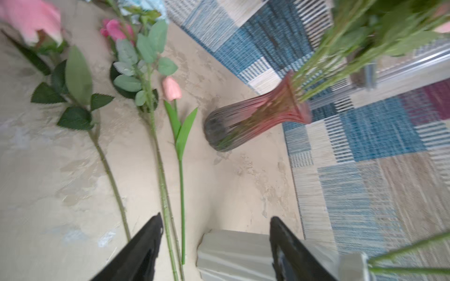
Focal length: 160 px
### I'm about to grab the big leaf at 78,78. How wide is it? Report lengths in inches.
1.3 in

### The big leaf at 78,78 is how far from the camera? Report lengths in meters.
0.209 m

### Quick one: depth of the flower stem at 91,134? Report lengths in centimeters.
22.2 cm

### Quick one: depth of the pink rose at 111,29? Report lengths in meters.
0.250 m

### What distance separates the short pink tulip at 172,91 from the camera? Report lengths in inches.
12.3 in

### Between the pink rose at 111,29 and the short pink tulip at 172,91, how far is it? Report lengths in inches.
4.9 in

